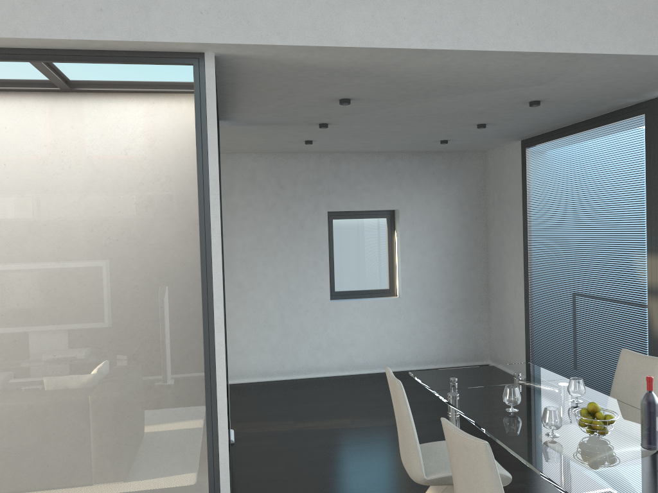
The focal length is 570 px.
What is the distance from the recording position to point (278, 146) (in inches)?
244

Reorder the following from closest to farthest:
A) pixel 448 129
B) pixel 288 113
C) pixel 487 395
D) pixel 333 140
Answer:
pixel 487 395, pixel 288 113, pixel 448 129, pixel 333 140

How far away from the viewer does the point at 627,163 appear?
4677mm

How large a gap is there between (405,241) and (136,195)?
4.58 metres

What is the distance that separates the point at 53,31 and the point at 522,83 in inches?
110

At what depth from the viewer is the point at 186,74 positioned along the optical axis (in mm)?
2927

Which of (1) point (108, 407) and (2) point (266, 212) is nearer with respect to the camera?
(1) point (108, 407)

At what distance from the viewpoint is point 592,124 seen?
200 inches

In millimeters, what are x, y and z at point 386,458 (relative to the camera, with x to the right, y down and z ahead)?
(441, 1630, 4373)

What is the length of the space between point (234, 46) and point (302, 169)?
13.0 feet

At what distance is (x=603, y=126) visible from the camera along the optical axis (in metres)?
4.96

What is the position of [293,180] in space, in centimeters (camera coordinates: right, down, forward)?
(-42, -78, 679)

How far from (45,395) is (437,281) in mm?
5124

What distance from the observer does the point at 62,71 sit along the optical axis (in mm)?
2821

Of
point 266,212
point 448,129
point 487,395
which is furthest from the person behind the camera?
point 266,212

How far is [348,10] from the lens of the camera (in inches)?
115

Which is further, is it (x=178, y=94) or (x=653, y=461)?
(x=178, y=94)

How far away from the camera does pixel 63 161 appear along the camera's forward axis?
2832mm

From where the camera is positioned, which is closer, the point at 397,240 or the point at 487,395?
the point at 487,395

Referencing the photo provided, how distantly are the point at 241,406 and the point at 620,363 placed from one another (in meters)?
3.63

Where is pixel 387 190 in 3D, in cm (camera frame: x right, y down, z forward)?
(72, -69, 700)

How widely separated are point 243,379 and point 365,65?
14.8ft

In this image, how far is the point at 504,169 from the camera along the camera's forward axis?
22.0 ft
